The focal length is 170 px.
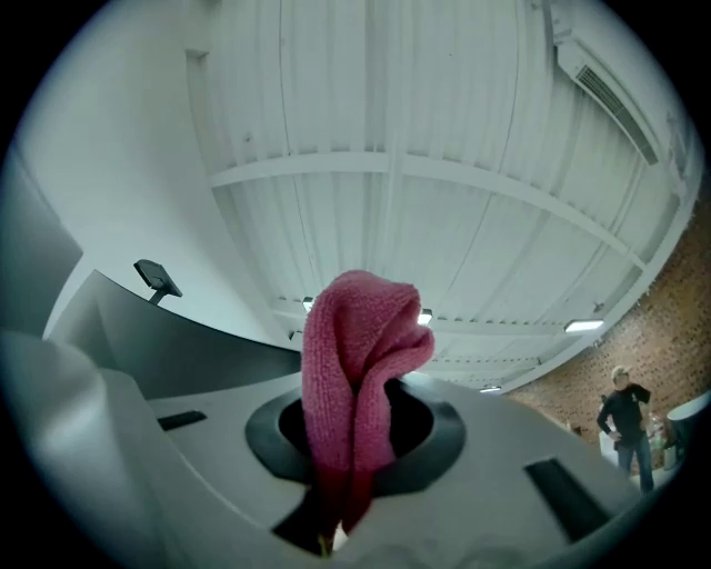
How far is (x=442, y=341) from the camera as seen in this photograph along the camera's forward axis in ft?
7.870

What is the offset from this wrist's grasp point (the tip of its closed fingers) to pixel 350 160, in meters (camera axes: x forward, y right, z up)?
(0.784, -0.033, 0.804)

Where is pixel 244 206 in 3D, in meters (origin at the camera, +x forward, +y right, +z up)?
(1.318, -1.044, 0.725)

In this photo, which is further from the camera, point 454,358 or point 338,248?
point 454,358

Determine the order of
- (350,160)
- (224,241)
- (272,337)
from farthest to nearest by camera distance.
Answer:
(272,337) > (224,241) > (350,160)

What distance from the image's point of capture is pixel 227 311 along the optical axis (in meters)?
1.405

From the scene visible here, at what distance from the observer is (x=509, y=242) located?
1165 mm

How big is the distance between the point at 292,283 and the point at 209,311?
0.966m

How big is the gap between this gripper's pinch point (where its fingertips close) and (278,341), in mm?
2714

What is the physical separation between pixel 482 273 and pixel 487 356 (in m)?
2.302

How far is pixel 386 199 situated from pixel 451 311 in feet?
5.060

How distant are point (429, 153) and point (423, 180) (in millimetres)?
182

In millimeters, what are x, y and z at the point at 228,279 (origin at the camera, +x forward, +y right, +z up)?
(1397, -1245, 43)

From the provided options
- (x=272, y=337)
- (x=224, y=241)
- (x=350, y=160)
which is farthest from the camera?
(x=272, y=337)

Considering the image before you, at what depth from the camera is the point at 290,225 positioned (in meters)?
1.413

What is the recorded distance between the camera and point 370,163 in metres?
0.886

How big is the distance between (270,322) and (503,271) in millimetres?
2878

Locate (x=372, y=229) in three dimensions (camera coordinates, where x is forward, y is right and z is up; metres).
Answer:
(1.340, 0.128, 0.447)

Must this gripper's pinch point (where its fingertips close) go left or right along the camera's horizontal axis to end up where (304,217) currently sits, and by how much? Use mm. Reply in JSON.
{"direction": "left", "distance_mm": 436}

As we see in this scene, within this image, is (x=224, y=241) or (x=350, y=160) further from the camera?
(x=224, y=241)

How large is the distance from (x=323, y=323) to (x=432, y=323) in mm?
2249

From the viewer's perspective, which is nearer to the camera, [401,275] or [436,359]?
[401,275]

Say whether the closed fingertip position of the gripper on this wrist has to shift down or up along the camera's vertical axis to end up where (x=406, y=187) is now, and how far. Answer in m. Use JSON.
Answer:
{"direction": "up", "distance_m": 0.731}

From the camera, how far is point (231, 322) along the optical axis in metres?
1.464

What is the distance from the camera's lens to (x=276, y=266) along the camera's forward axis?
1800 millimetres

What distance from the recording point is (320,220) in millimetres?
1351

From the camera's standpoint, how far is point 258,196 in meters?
1.241
